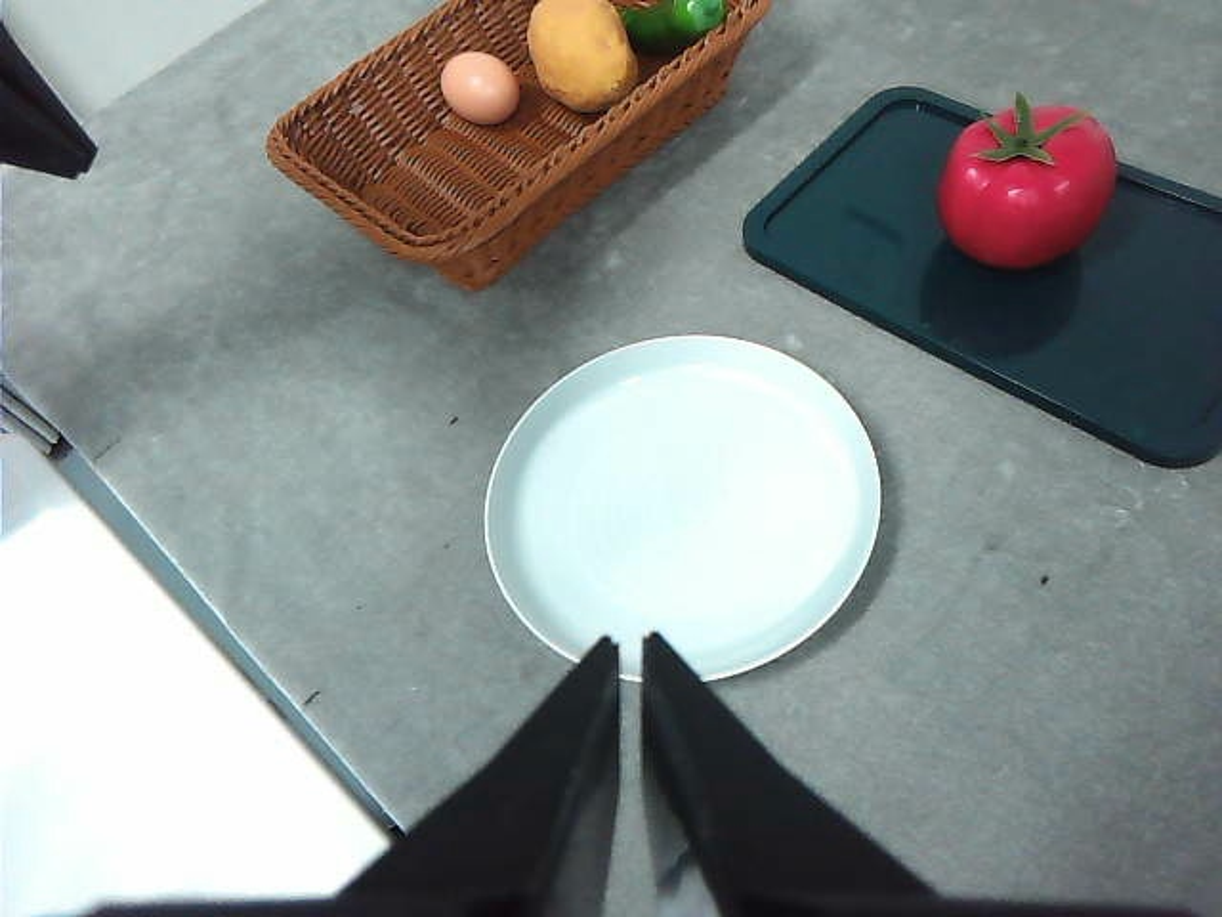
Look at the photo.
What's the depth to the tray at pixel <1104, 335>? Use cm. 42.0 centimeters
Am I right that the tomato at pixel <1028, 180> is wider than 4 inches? no
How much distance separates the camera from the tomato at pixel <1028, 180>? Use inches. 15.8 inches
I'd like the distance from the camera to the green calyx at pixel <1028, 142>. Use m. 0.405 meters
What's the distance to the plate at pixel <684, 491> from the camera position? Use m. 0.419 meters
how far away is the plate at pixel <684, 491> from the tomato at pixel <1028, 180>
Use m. 0.215 meters
